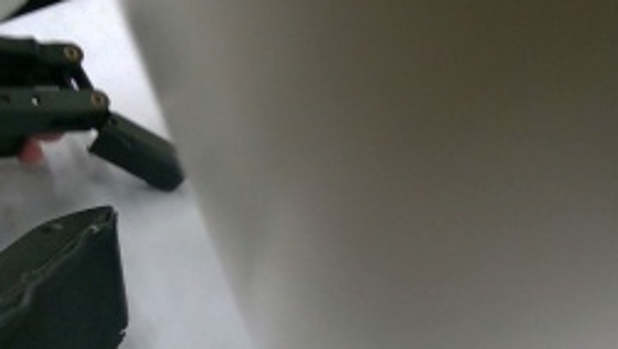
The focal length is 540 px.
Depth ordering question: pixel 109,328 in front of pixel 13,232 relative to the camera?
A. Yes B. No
A.
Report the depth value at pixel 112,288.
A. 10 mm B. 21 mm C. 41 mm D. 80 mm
D.
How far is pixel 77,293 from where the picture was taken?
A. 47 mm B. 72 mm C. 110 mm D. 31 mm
B.
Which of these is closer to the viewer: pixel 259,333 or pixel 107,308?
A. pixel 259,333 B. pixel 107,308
B.
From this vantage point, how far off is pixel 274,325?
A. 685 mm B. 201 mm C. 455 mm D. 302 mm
B.
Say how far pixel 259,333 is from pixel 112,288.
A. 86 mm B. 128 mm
B.
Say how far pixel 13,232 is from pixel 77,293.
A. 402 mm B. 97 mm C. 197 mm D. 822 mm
C.
